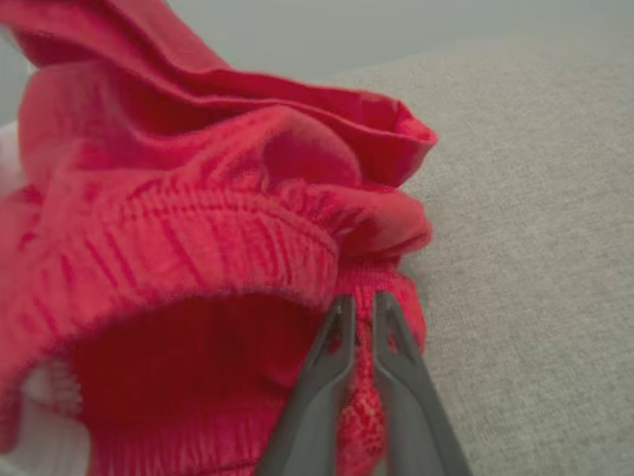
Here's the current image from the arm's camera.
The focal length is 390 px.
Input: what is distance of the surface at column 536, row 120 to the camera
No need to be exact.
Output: About 21 cm
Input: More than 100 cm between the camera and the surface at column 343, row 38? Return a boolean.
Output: False
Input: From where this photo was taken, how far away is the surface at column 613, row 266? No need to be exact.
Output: About 13 cm
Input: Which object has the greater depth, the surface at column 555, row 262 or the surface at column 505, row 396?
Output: The surface at column 555, row 262
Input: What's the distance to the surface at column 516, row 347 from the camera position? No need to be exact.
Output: About 12 cm
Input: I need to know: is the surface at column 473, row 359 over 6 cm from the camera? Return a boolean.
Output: True
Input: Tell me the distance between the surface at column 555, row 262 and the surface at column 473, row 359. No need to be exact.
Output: About 5 cm
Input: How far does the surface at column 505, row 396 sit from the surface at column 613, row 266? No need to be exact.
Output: About 7 cm
